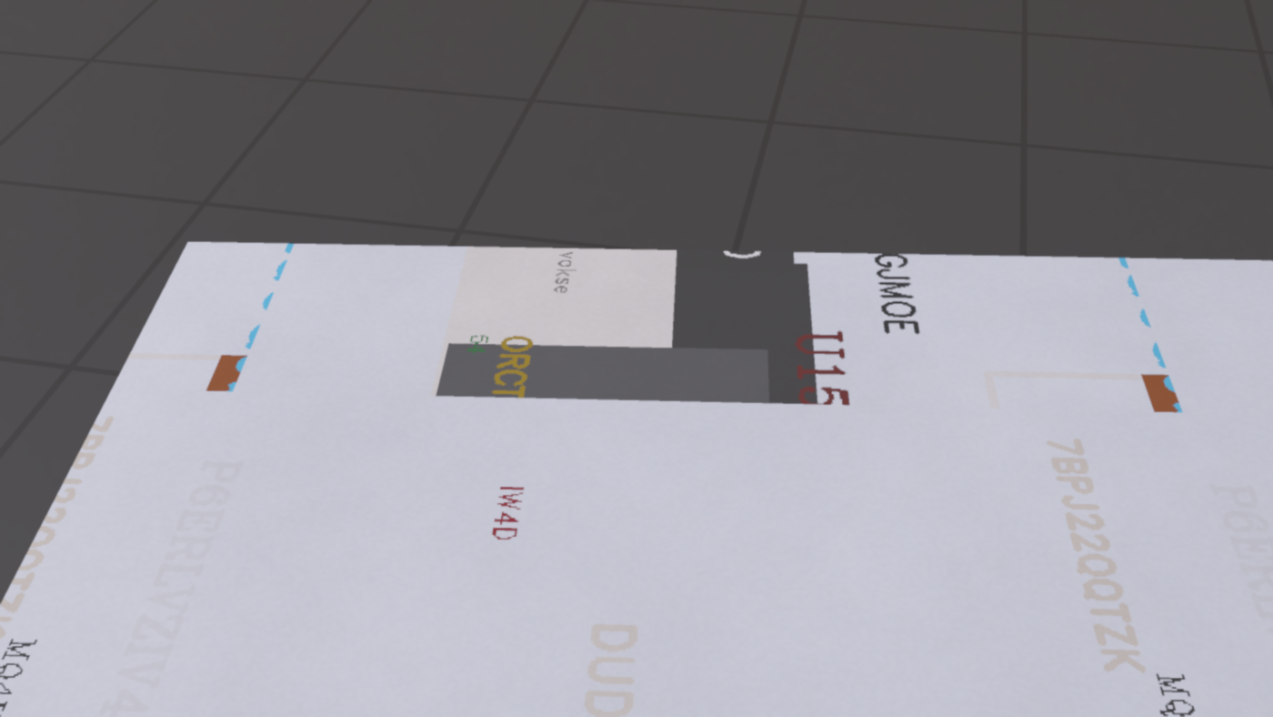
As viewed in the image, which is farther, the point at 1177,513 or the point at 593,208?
the point at 593,208

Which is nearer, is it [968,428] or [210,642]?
[210,642]

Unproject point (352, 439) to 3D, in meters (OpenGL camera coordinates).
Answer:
(-0.041, -0.012, -0.212)

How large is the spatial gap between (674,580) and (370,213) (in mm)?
123

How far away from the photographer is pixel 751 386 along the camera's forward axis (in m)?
0.220

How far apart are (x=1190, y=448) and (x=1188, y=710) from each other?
0.048 meters

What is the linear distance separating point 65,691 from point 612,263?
11.0 centimetres

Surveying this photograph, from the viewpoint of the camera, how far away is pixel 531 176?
11.56 inches

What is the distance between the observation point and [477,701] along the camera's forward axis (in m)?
0.175

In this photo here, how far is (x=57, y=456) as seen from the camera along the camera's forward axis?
230 millimetres

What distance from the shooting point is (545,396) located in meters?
0.219

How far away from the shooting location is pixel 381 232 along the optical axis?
278 mm

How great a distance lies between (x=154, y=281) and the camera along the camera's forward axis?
0.875 ft

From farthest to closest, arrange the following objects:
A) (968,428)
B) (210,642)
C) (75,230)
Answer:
(75,230), (968,428), (210,642)

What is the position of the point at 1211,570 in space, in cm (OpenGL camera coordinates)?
(7.4, -2.7, -19.0)

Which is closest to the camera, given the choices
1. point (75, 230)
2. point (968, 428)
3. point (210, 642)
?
point (210, 642)

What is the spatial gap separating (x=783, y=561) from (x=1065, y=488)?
42mm

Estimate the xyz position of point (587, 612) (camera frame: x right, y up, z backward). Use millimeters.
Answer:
(-6, -32, -185)

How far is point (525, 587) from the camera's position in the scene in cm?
18.9

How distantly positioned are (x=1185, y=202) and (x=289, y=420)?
0.575ft

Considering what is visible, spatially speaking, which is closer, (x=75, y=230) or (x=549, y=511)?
(x=549, y=511)

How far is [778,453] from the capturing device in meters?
0.208

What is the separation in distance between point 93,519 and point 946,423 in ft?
0.395
